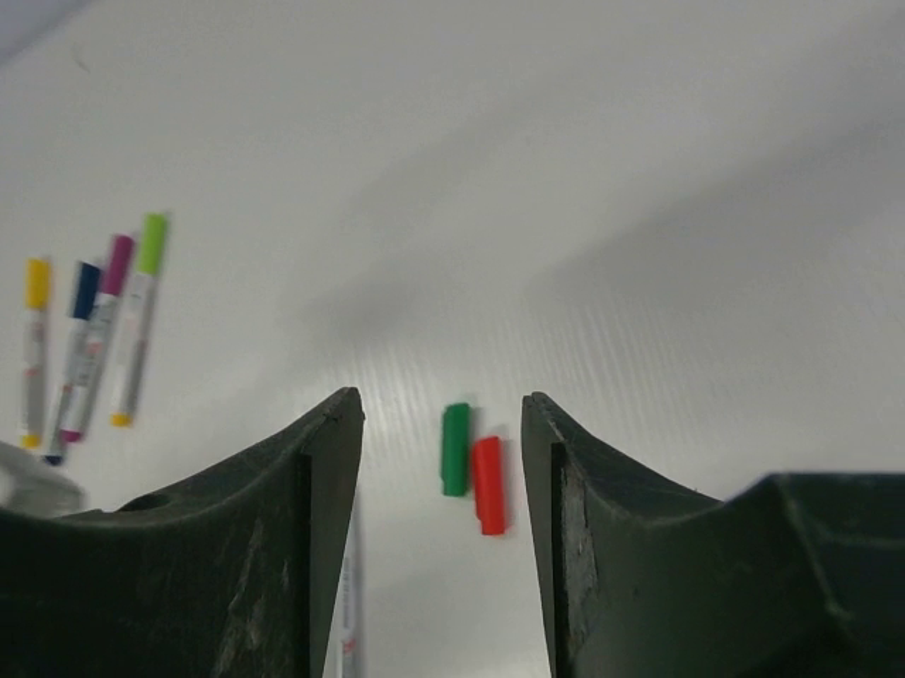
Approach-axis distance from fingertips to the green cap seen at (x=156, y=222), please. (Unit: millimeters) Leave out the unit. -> 211
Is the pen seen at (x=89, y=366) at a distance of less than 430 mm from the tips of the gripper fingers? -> yes
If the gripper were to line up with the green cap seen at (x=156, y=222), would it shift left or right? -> left
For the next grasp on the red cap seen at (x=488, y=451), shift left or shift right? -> right
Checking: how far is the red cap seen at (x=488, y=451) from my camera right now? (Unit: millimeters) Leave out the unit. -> 244
